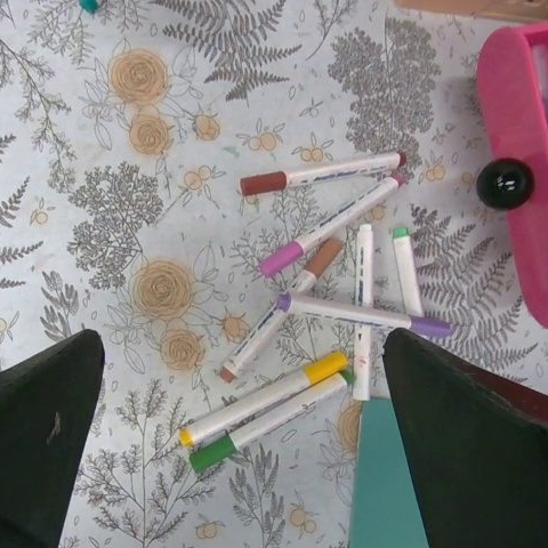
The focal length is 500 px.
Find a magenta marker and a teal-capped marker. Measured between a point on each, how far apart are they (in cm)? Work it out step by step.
Magenta marker: pixel (353, 208), depth: about 34.6 cm
Teal-capped marker: pixel (211, 453), depth: about 31.8 cm
Gap across the image: about 18.9 cm
Depth gap = 34.6 - 31.8 = 2.8 cm
Total distance = sqrt(gap across the image^2 + depth gap^2) = sqrt(18.9^2 + 2.8^2) = 19.1 cm
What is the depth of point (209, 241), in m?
0.337
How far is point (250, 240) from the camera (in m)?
0.342
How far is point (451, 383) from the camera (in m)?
0.101
